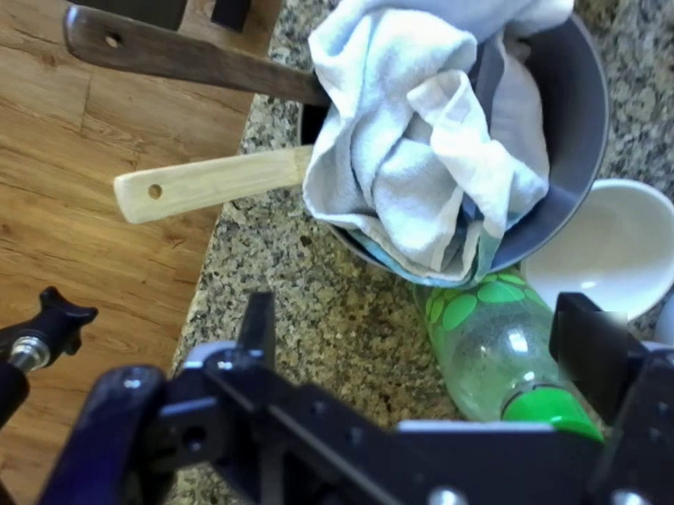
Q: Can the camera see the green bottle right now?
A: Yes
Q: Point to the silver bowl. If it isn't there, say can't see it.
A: column 575, row 140
